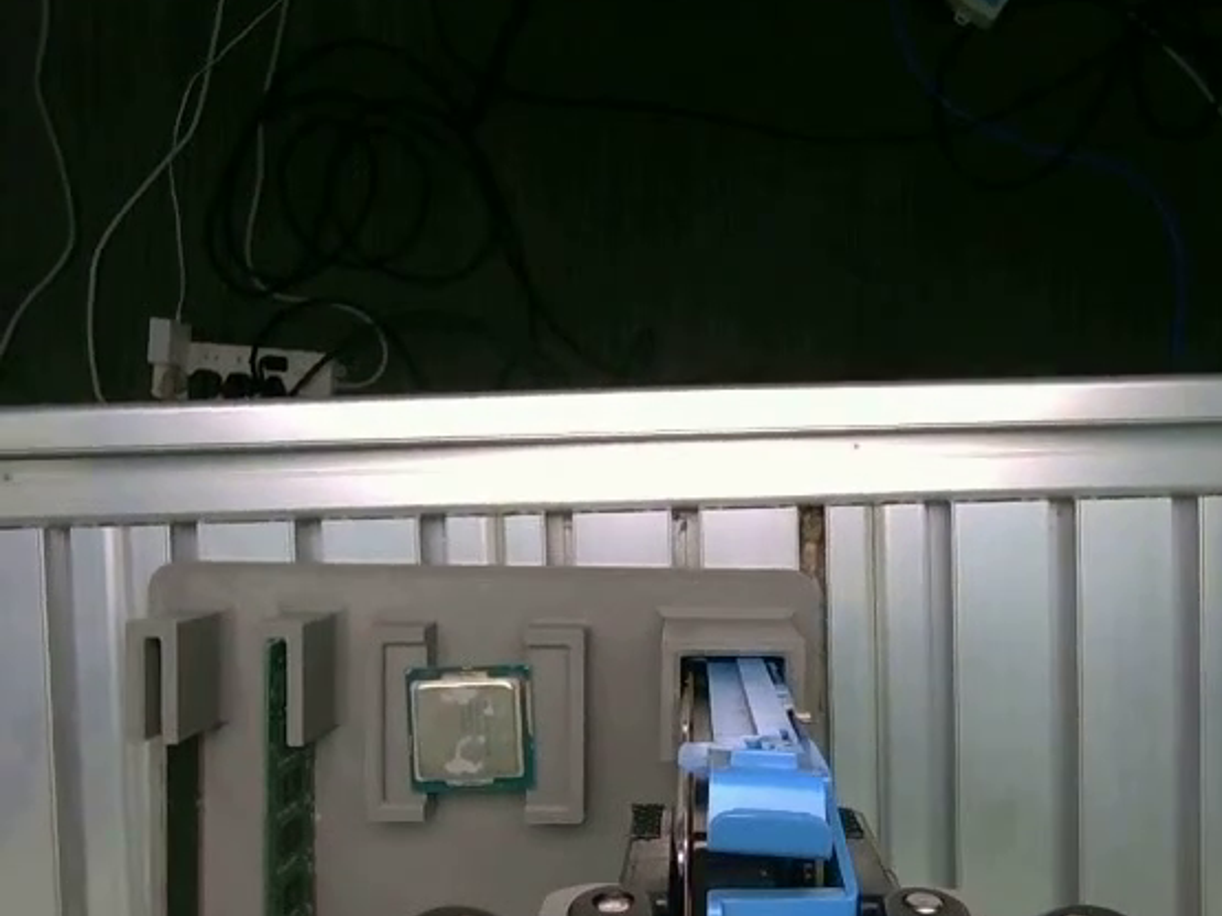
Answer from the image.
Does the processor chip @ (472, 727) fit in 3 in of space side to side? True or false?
true
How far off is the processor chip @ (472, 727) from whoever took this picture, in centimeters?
25.6 cm
